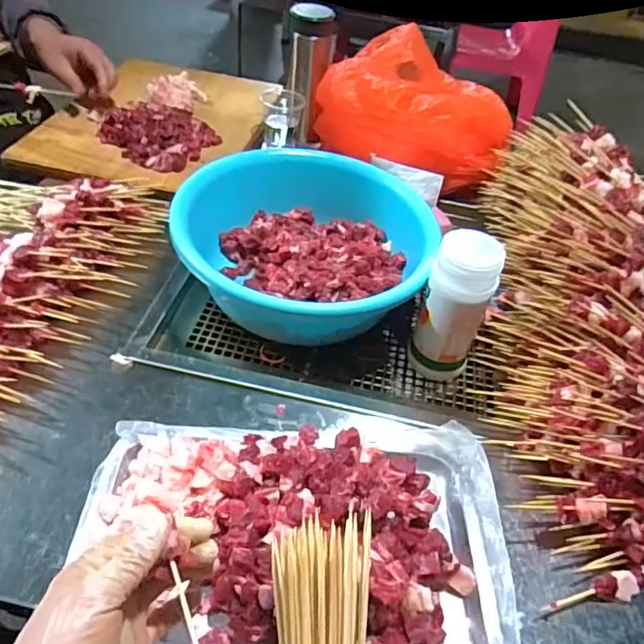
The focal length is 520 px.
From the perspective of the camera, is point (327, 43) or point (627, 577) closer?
point (627, 577)

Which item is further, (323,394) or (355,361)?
(355,361)

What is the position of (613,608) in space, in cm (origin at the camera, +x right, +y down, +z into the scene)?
(22.5, 22.1, 40.5)

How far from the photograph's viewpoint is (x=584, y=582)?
41.7 centimetres

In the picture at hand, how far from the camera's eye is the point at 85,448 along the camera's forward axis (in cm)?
45.7

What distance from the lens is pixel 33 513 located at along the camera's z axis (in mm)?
415

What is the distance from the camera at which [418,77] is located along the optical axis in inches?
34.03

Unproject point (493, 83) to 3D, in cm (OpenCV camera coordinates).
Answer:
(68.7, -95.2, 209.6)

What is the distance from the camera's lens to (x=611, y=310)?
48.3 centimetres

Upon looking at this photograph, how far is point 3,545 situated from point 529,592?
40.4cm

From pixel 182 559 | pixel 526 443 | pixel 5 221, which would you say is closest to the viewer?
pixel 182 559

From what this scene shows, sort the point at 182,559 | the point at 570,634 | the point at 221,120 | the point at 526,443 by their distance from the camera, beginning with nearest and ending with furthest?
the point at 182,559, the point at 570,634, the point at 526,443, the point at 221,120

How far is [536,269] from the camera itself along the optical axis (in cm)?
58.0

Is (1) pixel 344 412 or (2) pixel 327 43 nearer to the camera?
(1) pixel 344 412

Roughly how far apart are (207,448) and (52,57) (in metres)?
0.711

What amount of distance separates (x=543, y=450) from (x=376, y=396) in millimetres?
167

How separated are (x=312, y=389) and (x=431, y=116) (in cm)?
38.5

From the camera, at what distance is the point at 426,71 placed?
0.866m

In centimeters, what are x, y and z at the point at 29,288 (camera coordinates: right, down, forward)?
(-30.0, -3.4, 53.9)

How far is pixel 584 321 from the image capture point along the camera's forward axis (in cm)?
47.6

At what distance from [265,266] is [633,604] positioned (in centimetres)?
48.9

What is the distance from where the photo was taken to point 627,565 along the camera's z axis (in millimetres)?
420

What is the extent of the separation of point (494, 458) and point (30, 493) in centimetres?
40.3
